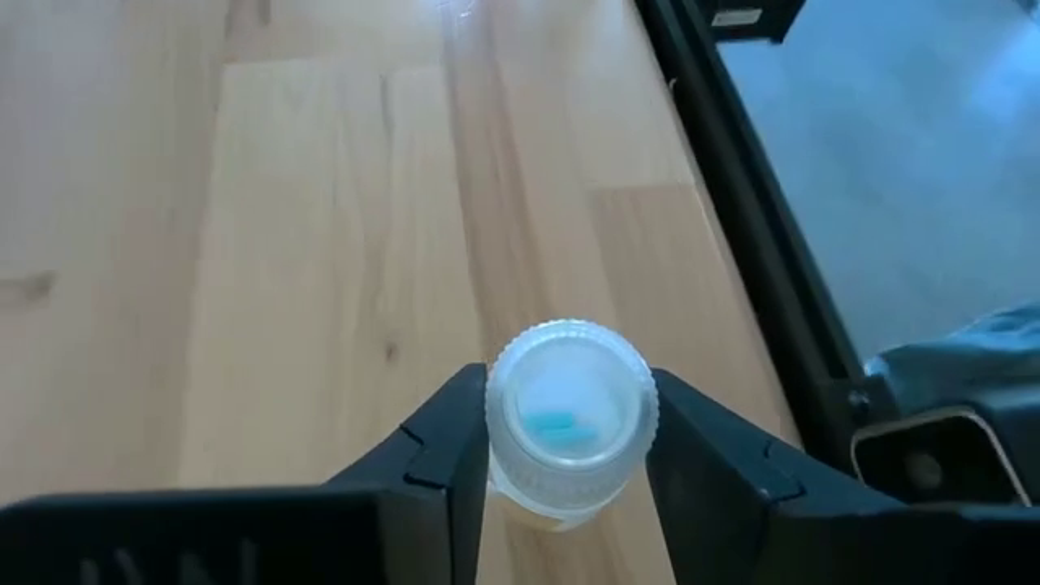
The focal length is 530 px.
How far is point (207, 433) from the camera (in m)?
0.16
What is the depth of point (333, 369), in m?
0.17
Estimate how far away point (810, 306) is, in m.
0.18
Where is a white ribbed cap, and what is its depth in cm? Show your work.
Pixel: (572, 390)
Edges: (558, 320), (586, 508)
Size in the image = sqrt((586 - 558)**2 + (508 - 320)**2) = 190 px
True size ~ 3.5 cm
Distance = focal length * true size / size in the image = 530 * 3.5 / 190 = 9.8 cm
